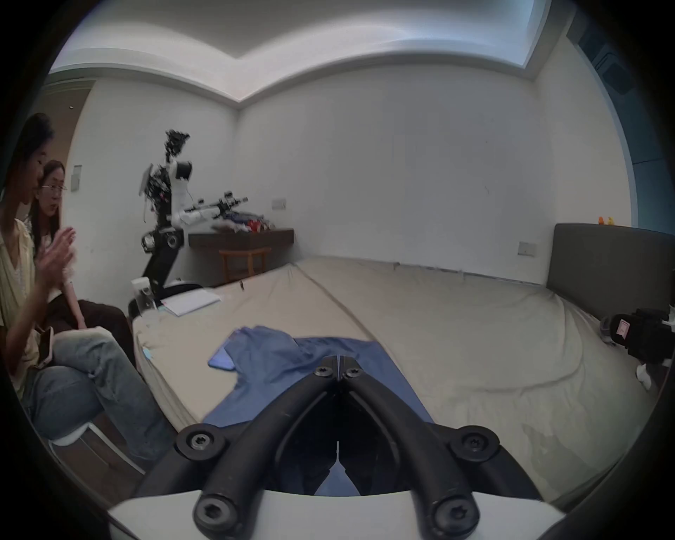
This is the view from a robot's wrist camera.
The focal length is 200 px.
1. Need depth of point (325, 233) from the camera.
It's 171.1 centimetres away.
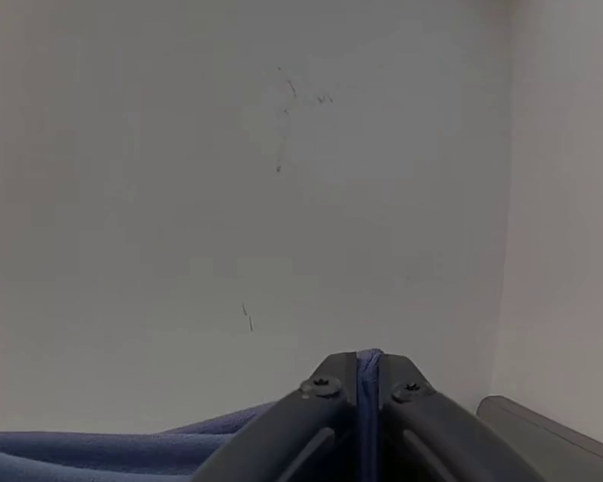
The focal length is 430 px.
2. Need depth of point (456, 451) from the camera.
It's 6.8 centimetres away.
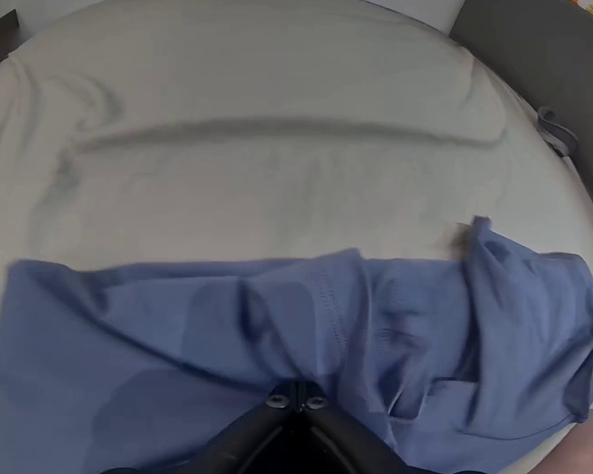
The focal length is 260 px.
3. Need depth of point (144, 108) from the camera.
It's 18.3 centimetres away.
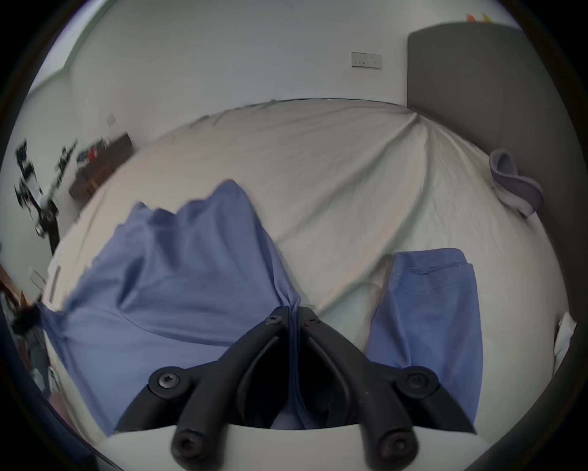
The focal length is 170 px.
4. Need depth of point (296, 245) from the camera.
It's 16.1 centimetres away.
